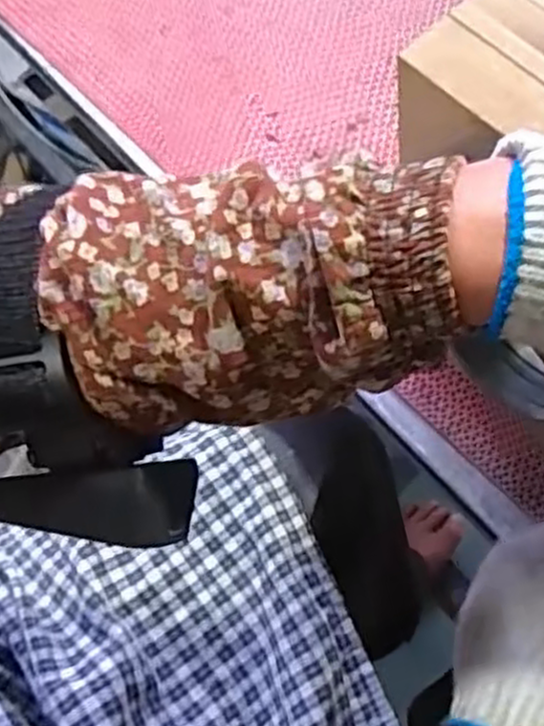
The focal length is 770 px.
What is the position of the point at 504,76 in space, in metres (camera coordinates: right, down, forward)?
(0.081, -0.099, 0.258)

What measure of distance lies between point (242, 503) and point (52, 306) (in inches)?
11.45

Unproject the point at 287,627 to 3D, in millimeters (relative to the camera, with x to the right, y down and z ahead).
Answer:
(12, 162, 467)

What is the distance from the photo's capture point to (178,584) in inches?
19.25

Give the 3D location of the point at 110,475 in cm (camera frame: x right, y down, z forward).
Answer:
(-5.2, 3.8, 26.6)

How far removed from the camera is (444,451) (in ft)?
1.35

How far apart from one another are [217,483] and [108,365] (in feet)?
0.92

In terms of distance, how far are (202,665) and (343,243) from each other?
357 mm

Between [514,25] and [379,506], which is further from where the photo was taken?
[379,506]

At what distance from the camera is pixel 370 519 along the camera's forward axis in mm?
735

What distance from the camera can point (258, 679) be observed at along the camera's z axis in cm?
47.7

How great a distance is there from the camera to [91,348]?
0.783 feet

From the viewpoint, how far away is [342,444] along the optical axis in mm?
723

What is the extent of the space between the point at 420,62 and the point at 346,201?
95mm

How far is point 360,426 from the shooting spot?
71.3 cm

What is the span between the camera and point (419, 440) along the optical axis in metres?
0.42

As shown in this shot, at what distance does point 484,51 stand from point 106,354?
165mm

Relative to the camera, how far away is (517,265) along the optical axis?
18.7 centimetres

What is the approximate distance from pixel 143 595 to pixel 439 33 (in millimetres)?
365
